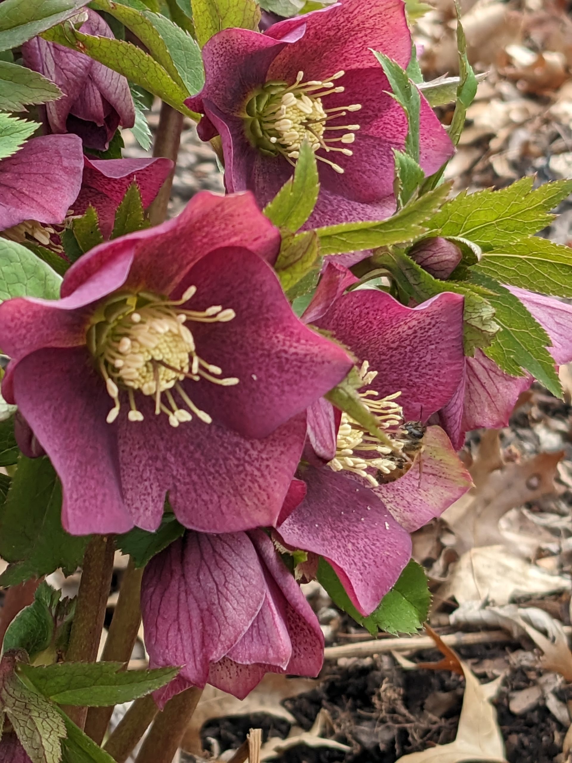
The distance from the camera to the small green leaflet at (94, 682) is 25.3 cm.
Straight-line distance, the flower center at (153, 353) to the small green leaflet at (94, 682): 7.6 cm.
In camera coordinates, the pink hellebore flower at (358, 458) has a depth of 26.1 cm.
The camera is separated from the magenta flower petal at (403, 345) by 25.9 cm.
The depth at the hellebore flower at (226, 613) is 23.8 cm.
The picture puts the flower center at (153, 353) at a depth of 22.6 cm.
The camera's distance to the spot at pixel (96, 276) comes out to 20.0 cm.
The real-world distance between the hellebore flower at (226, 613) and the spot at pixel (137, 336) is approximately 5.9 cm.
